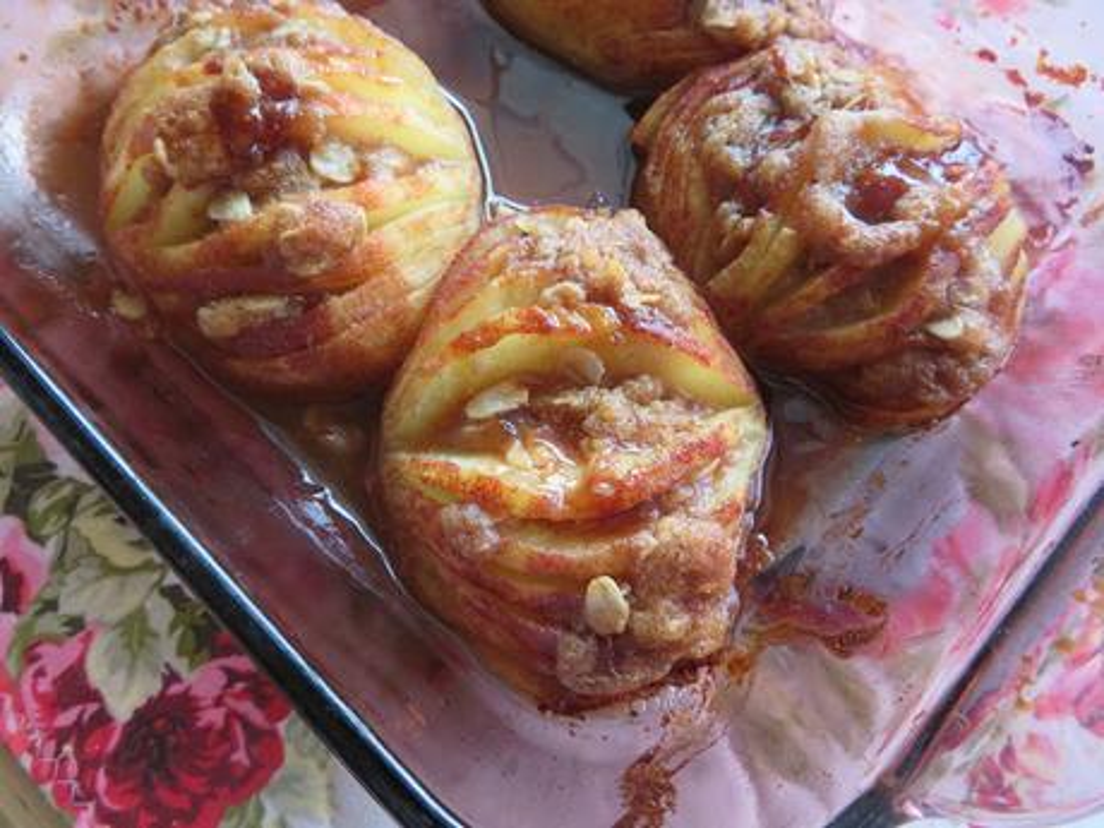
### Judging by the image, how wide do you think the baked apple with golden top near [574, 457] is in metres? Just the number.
0.065

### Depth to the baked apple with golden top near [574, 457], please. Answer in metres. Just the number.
0.336

